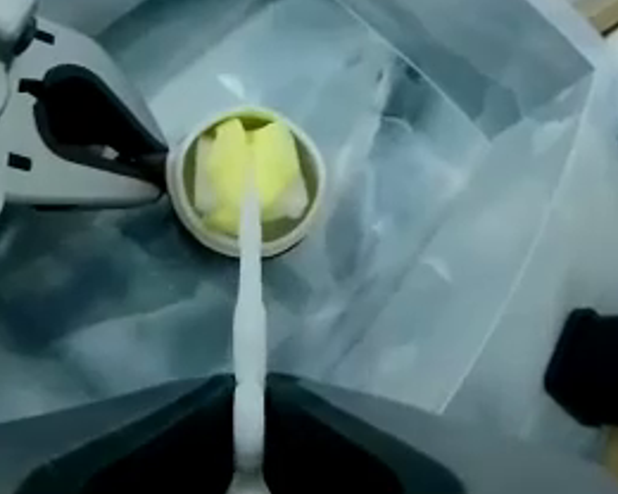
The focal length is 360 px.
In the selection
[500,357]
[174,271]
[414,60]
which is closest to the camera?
[500,357]

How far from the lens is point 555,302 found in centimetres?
17.2

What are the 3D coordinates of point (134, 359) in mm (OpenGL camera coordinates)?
(-120, -82, -232)

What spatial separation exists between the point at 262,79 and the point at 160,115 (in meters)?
0.093

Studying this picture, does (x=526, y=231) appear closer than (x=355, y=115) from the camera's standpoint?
Yes

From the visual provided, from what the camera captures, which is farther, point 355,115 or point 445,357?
point 355,115

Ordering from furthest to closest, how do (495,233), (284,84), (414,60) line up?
(414,60)
(284,84)
(495,233)

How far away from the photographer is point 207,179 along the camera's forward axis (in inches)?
7.72

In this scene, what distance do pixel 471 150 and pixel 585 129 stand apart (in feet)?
0.458

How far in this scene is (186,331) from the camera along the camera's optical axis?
245 millimetres

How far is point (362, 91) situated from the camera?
310mm

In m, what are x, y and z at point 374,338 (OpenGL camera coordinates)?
(0.047, -0.066, -0.260)

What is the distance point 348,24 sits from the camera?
0.315 meters

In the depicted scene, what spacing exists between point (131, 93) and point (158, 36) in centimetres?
12.6

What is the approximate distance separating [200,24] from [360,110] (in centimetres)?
16.4

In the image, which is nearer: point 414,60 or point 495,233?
point 495,233

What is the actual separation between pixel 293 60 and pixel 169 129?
0.128 m

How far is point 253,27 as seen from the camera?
286mm

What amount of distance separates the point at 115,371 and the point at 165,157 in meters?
0.154

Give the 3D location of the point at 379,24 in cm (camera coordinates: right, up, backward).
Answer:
(7.5, 21.6, -31.4)

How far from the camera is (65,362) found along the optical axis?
215 millimetres

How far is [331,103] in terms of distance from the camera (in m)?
0.299

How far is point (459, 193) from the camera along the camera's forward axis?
325 millimetres
